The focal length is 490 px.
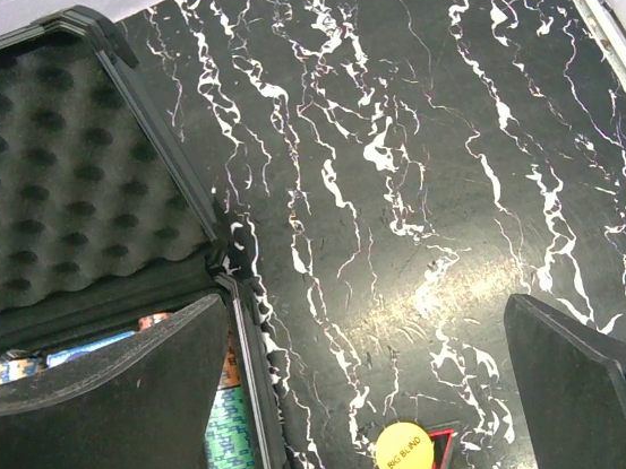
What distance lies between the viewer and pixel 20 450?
6.6 centimetres

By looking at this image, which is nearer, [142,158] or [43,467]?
[43,467]

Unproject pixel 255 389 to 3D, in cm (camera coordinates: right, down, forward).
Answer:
(-4.6, 12.7, 40.8)

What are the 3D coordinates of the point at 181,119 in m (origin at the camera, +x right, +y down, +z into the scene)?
(-0.140, -0.125, 0.556)

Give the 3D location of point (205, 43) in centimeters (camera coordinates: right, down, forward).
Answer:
(-11.9, -21.5, 57.3)

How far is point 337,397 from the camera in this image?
17.07 inches

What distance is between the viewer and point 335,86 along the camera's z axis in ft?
1.681

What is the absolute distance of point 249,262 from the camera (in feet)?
1.608

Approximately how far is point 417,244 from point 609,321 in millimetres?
177

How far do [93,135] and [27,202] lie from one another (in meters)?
0.091

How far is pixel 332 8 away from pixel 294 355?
14.55 inches

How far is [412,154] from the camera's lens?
0.470 m

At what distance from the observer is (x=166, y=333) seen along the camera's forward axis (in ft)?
0.367

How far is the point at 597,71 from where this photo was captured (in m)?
0.438

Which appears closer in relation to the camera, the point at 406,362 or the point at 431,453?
the point at 431,453

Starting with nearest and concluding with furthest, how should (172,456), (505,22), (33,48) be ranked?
(172,456) < (33,48) < (505,22)

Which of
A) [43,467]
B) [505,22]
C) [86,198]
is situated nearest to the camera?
[43,467]

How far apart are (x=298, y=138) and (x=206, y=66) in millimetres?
146

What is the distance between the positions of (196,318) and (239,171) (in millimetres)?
405

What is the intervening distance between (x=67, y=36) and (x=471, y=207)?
1.107 ft

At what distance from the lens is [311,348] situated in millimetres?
452

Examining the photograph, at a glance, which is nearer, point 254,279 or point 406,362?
point 406,362

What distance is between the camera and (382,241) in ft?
1.500
